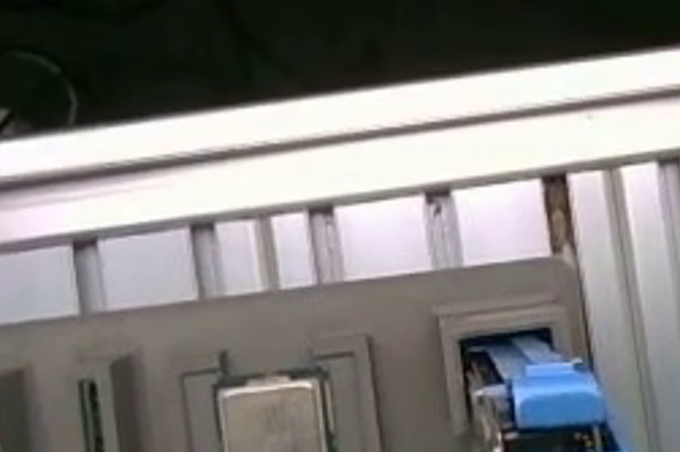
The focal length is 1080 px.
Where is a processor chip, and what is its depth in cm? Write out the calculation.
Location: (274, 428)
Edges: (220, 436), (328, 427)
Size in the image = √((328 - 220)² + (436 - 427)²) = 108 px
True size ≈ 3.4 cm
Depth = focal length · true size / size in the image = 1080 · 3.4 / 108 = 34.0 cm
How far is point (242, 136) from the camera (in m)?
0.359
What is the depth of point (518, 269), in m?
0.356
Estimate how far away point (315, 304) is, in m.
0.351
